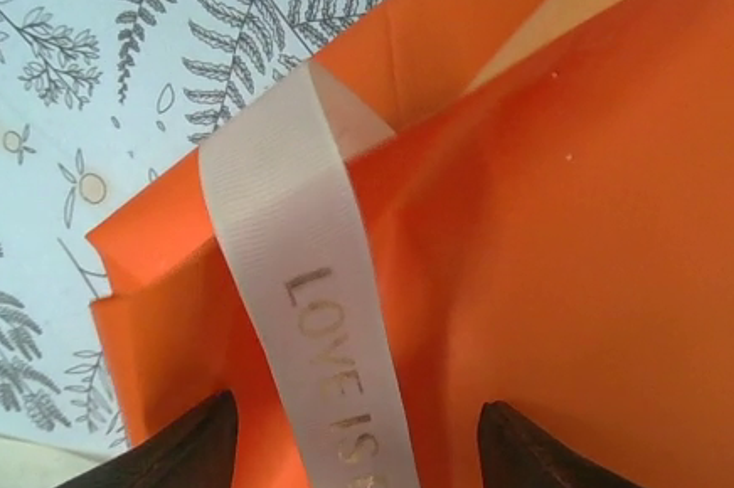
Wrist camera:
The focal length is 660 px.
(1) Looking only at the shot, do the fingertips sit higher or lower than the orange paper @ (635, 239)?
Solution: lower
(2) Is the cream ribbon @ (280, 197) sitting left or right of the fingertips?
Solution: left
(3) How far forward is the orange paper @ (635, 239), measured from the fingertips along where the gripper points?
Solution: 25 millimeters
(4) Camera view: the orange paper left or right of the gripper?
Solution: right
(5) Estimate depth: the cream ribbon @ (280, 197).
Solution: 107 millimeters
